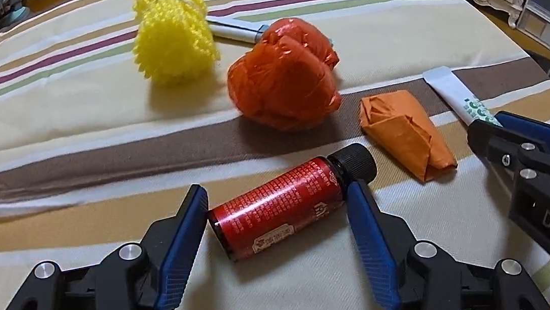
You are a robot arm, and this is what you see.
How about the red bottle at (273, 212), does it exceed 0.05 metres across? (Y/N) N
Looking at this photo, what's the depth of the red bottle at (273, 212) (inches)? Depth: 4.3 inches.
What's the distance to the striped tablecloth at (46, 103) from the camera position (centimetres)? About 18.1 centimetres from the camera.
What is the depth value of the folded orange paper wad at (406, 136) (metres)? It's roughly 0.138 metres from the lens.
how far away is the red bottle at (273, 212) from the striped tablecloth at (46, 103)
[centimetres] roughly 18.7 centimetres
